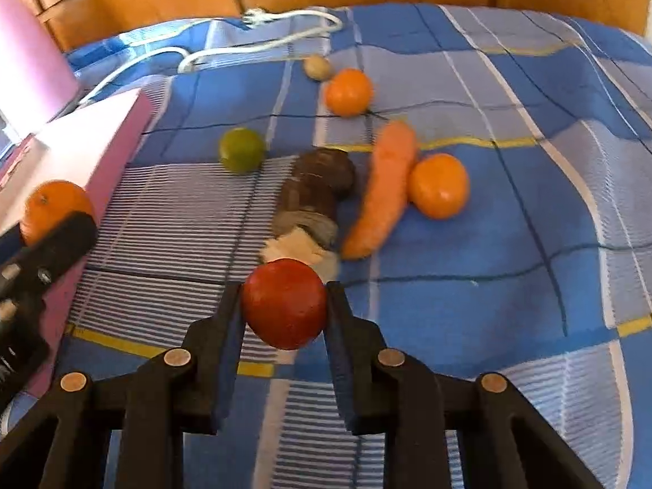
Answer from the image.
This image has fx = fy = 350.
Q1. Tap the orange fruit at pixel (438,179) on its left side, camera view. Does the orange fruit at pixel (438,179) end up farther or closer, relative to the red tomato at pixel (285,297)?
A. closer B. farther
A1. B

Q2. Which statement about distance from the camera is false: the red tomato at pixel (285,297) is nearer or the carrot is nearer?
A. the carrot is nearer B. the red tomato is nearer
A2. A

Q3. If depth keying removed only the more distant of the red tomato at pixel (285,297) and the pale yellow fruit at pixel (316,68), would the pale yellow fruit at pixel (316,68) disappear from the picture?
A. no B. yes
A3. B

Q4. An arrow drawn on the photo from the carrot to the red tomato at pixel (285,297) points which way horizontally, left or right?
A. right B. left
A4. B

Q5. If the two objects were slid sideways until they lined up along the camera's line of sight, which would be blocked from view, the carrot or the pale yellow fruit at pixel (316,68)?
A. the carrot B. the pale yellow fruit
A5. B

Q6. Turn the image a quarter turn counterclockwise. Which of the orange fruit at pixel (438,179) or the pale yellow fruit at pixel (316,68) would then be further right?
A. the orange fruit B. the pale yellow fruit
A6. A

